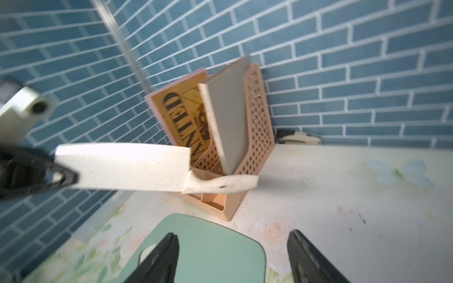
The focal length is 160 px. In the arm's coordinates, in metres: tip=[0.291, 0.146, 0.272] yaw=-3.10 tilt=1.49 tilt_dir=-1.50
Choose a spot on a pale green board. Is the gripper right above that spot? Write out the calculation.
Pale green board: pixel (210, 247)
Going straight down, the gripper lands: below the image
Gap right in the image ≈ -0.128 m
Gap up in the image ≈ 0.143 m
Image right, in the arm's axes = (cos(yaw), sin(yaw)) = (cos(-3.10), sin(-3.10)) = (-0.999, -0.042)
Image up, in the arm's axes = (-sin(yaw), cos(yaw)) = (0.042, -0.999)
Move = gap right * image right + gap up * image up = -0.128 * (-0.999, -0.042) + 0.143 * (0.042, -0.999) = (0.134, -0.137) m
New position = tip + move = (0.291, 0.146) + (0.134, -0.137) = (0.425, 0.009) m
Distance to move = sqrt(0.134^2 + (-0.137)^2) = 0.192 m
Lined up (within 0.02 m)? 0.192 >= 0.02, so no
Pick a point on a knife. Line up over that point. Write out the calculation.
Knife: pixel (122, 166)
Going straight down, the gripper lands: below the image
Gap right in the image ≈ -0.177 m
Gap up in the image ≈ 0.138 m
Image right, in the arm's axes = (cos(yaw), sin(yaw)) = (cos(-3.10), sin(-3.10)) = (-0.999, -0.042)
Image up, in the arm's axes = (-sin(yaw), cos(yaw)) = (0.042, -0.999)
Move = gap right * image right + gap up * image up = -0.177 * (-0.999, -0.042) + 0.138 * (0.042, -0.999) = (0.183, -0.130) m
New position = tip + move = (0.291, 0.146) + (0.183, -0.130) = (0.474, 0.016) m
Distance to move = sqrt(0.183^2 + (-0.130)^2) = 0.224 m
Lined up to begin with (within 0.02 m)? 0.224 >= 0.02, so no
